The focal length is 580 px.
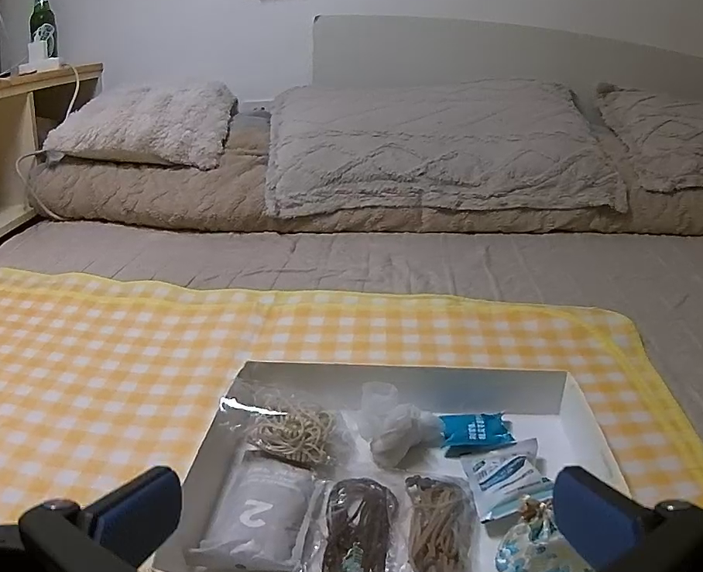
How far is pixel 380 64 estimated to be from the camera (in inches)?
52.82

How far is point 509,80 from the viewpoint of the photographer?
4.247 ft

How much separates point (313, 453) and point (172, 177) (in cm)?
80.0

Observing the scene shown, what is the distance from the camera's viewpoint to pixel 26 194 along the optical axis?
1.104 meters

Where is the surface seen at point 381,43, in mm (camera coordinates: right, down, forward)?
(68, -592, 1322)

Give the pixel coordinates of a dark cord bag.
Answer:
[356,539]

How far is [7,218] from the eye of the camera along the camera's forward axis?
3.423 feet

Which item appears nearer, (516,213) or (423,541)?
(423,541)

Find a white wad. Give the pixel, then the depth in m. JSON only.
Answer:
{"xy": [395, 434], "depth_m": 0.471}

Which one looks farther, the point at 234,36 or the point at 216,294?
the point at 234,36

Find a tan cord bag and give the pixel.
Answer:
[441,535]

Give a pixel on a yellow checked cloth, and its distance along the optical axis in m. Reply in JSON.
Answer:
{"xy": [89, 380], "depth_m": 0.610}

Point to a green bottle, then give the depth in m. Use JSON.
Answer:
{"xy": [42, 15], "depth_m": 1.239}

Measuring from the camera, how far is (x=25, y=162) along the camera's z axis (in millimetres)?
1088

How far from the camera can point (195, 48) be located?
1.347 m

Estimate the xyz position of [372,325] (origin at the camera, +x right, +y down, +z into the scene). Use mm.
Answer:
(27, 50, 727)

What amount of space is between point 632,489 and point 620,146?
94.3cm

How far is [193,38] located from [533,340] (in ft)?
3.743

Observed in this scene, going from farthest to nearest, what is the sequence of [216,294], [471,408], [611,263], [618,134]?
[618,134], [611,263], [216,294], [471,408]

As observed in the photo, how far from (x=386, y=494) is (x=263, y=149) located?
89.4 cm

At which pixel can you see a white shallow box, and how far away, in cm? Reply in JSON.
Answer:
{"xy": [582, 415], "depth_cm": 47.8}

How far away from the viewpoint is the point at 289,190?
1.069 meters

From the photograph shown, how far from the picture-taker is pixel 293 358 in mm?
663
